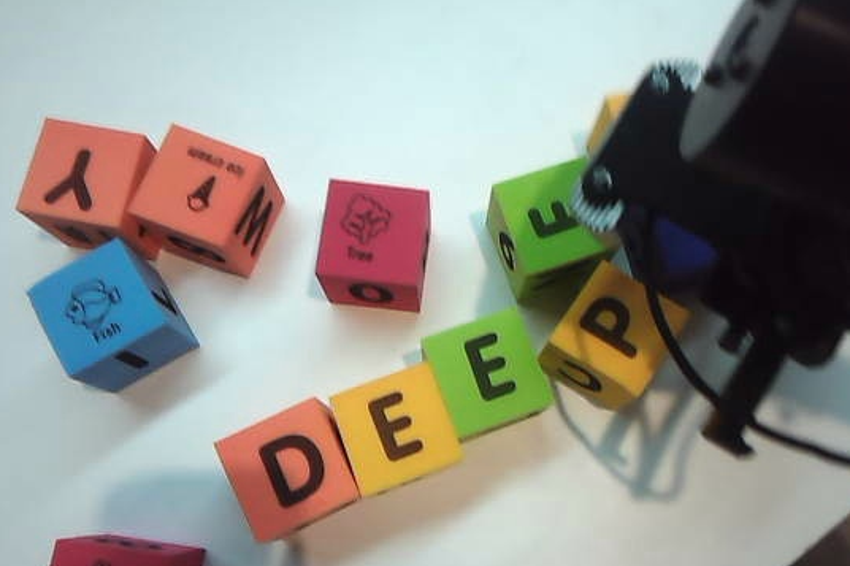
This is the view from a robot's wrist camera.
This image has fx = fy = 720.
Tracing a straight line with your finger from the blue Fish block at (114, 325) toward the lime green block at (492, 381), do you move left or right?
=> Right.
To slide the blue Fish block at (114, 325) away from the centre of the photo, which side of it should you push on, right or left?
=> Right.
